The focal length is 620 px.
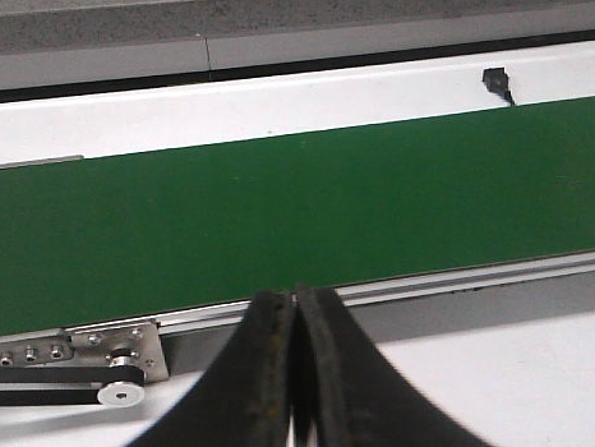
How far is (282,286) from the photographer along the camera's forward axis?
1.278 ft

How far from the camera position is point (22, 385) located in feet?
1.20

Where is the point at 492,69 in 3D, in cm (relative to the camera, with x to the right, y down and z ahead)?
(19.7, -15.6, 63.1)

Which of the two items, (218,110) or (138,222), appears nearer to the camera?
(138,222)

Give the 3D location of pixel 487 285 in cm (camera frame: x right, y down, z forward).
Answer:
(12.2, 4.0, 40.9)

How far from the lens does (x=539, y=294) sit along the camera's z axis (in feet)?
1.53

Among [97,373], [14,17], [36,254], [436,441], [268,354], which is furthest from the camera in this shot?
[14,17]

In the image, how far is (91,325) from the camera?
37.4 centimetres

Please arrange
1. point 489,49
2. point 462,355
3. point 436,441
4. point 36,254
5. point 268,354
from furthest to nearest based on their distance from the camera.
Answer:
point 489,49 → point 462,355 → point 36,254 → point 268,354 → point 436,441

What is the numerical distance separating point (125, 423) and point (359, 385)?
358mm

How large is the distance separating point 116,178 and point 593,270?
333mm

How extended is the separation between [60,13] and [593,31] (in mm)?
549

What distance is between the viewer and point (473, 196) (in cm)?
43.7

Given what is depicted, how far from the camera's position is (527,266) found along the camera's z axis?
0.40m

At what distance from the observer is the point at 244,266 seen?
400 millimetres

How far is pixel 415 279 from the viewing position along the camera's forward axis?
15.54 inches

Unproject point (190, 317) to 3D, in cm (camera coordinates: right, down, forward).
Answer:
(-6.5, 5.7, 38.3)

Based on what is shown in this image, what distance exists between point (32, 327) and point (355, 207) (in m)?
0.22

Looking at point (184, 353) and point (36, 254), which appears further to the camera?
point (184, 353)

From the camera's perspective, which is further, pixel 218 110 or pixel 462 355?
pixel 218 110

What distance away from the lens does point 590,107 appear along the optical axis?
1.610 ft

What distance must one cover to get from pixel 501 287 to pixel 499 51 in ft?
1.04

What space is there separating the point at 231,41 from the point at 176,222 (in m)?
0.27
